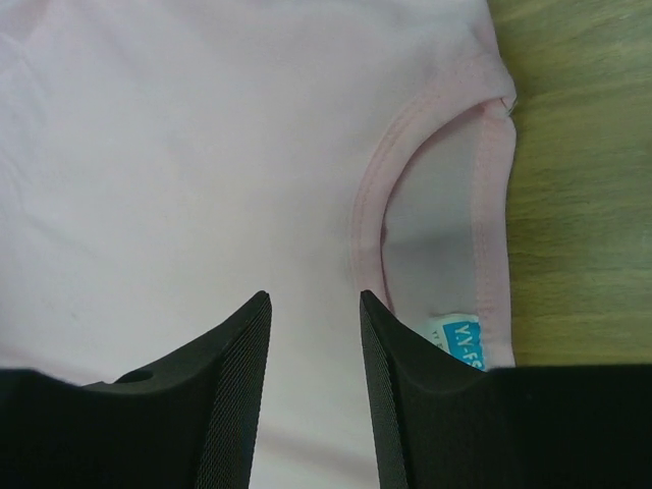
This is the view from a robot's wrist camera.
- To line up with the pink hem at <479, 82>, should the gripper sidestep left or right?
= right
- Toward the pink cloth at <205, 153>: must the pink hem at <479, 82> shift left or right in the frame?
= left
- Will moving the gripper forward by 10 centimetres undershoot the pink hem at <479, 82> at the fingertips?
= nope
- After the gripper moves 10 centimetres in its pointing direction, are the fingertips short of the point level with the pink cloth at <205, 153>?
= nope
